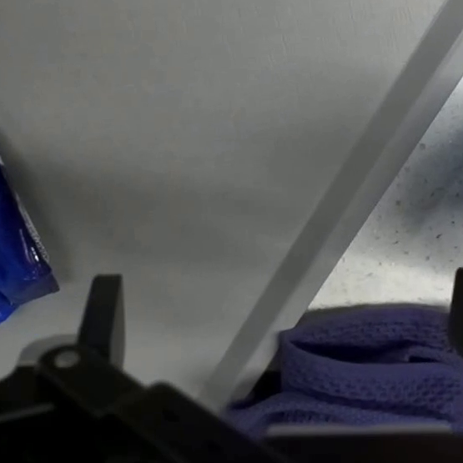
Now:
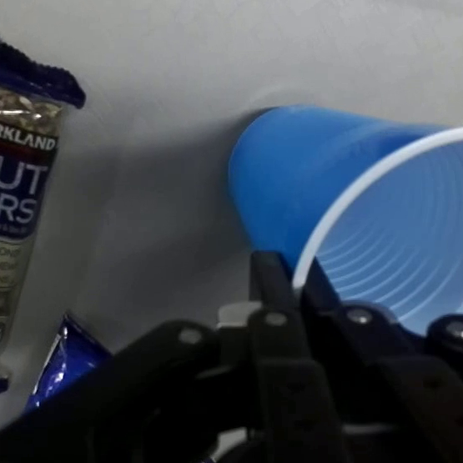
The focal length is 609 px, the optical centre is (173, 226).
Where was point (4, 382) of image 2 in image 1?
out of view
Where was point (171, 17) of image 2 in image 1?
out of view
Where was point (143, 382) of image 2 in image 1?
on the gripper
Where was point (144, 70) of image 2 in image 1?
out of view
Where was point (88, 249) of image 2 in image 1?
out of view
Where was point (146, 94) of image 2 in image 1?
out of view
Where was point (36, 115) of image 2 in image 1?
out of view
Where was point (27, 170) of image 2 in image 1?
out of view
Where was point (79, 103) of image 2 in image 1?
out of view
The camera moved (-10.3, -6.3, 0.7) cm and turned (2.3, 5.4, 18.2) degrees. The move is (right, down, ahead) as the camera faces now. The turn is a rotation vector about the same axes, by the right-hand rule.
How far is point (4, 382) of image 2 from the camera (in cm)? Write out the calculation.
In image 1: out of view, so can't triangulate
Estimated depth ≈ 28.4 cm
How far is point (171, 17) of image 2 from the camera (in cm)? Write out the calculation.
In image 1: out of view, so can't triangulate
Estimated depth ≈ 24.3 cm
